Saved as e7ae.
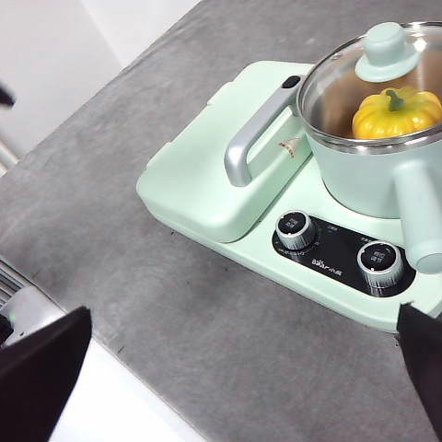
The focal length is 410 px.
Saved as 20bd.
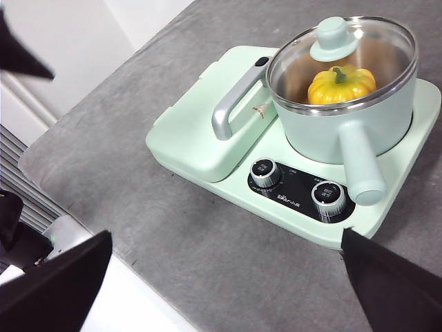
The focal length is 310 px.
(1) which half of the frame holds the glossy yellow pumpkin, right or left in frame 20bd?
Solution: right
